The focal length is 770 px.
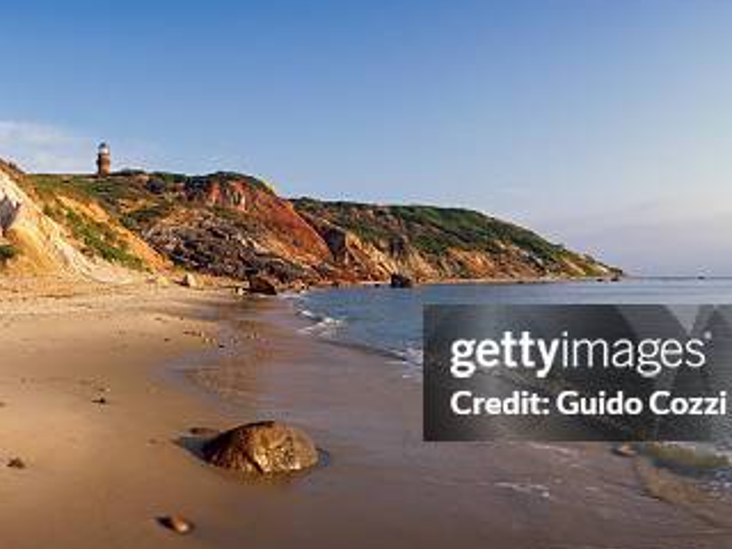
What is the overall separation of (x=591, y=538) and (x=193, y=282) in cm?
6139

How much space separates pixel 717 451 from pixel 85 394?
32.2ft

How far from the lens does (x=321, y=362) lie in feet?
67.8

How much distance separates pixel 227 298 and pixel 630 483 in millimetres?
48186

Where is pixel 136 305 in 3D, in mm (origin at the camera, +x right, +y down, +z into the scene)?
(-11803, 1588, 38585)

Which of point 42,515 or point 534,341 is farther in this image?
point 534,341

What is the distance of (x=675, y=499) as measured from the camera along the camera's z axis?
9.13m

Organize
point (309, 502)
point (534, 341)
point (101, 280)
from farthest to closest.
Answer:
point (101, 280), point (534, 341), point (309, 502)

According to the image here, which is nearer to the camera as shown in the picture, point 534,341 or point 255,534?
point 255,534

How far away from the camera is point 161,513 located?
7.06 metres

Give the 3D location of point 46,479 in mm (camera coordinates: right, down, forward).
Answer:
(-3286, 2110, 7659)

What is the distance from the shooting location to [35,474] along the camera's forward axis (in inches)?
305

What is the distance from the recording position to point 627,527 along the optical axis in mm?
7926

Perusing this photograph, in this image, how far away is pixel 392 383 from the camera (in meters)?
17.3

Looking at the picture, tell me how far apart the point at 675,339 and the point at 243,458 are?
32356 mm

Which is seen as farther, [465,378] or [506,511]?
[465,378]

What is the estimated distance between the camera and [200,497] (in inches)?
303

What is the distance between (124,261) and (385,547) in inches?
2624

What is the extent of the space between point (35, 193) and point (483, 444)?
62737mm

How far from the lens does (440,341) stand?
30.7m

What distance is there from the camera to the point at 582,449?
37.6 ft

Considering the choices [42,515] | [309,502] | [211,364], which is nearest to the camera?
[42,515]

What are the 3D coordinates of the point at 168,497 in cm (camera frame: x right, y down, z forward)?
(-198, 223, 755)
